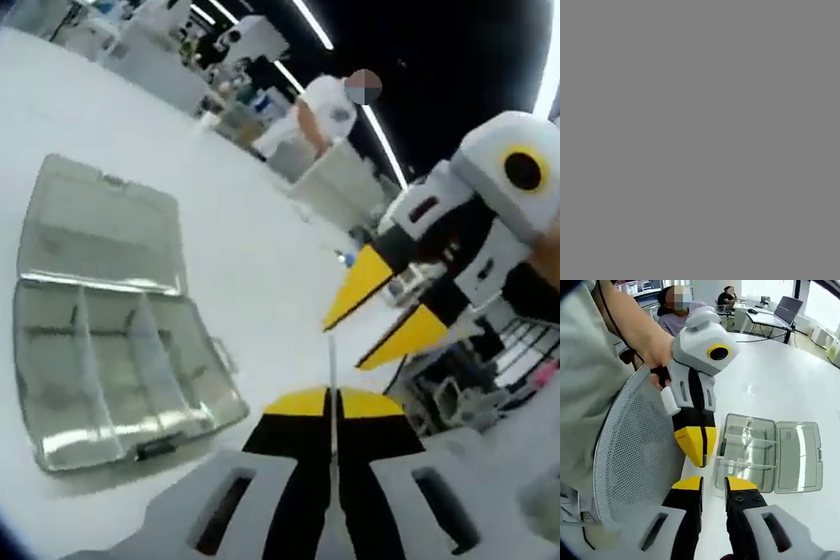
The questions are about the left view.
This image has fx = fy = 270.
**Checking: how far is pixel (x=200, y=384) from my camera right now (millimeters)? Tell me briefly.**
From the viewpoint of this photo, pixel (x=200, y=384) is 203 millimeters away.

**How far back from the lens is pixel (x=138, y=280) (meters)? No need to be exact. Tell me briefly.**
From the lens, pixel (x=138, y=280) is about 0.21 meters away.

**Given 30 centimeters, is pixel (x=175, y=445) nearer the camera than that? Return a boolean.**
true

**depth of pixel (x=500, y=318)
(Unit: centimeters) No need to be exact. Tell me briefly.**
The distance between the lens and pixel (x=500, y=318) is 427 centimeters.

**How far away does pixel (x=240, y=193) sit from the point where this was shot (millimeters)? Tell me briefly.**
Pixel (x=240, y=193) appears at a camera distance of 730 millimeters.

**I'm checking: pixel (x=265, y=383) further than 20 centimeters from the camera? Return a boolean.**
true

